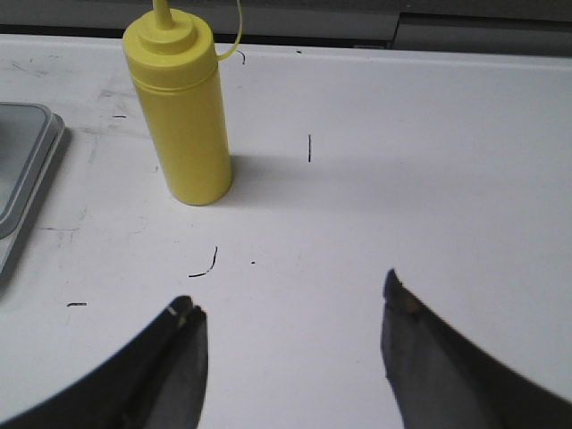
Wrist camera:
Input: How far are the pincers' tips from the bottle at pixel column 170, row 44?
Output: 226 millimetres.
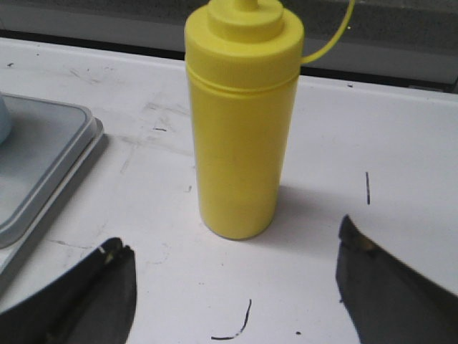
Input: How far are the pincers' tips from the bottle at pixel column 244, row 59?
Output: 91 millimetres.
